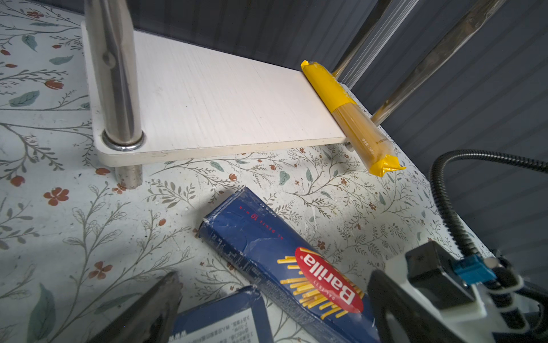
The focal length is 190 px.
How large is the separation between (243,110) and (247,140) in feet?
0.179

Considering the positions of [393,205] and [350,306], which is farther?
[393,205]

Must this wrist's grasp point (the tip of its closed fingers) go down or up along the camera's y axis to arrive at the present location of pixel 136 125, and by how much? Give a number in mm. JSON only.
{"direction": "up", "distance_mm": 86}

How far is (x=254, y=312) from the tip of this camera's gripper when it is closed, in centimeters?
5.6

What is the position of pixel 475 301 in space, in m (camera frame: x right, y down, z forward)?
(0.134, 0.080, 0.127)

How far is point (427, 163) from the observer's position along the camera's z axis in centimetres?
66.2

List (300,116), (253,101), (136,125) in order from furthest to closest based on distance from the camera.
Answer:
(300,116) > (253,101) > (136,125)

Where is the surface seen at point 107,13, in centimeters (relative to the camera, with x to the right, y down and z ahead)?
(-8.6, -7.6, 9.9)

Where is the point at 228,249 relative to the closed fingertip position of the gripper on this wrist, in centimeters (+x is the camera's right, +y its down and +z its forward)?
(-4.5, 2.2, 9.9)

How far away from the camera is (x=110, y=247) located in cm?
17.4

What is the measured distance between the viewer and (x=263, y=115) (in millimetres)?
286

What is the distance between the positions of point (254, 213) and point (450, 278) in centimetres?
16.6

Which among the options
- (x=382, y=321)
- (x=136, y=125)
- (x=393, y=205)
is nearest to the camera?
(x=382, y=321)

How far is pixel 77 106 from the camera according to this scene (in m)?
0.232

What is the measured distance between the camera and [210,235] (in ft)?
0.647

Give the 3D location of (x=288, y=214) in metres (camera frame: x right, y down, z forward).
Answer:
(0.022, 0.060, 0.287)

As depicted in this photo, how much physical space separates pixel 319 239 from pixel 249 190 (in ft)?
0.432

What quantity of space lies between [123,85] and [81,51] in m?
0.263

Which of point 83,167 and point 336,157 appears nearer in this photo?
point 83,167

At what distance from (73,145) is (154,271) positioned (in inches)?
6.17

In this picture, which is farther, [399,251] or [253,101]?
[399,251]

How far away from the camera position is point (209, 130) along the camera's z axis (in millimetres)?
220

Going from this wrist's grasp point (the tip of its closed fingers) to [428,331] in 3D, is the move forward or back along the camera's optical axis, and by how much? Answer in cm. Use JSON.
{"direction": "back", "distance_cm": 3.3}

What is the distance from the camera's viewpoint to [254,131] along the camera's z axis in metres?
0.256

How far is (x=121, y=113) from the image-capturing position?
14.2 centimetres

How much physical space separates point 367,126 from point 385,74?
53.0 cm

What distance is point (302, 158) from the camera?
38.1 cm
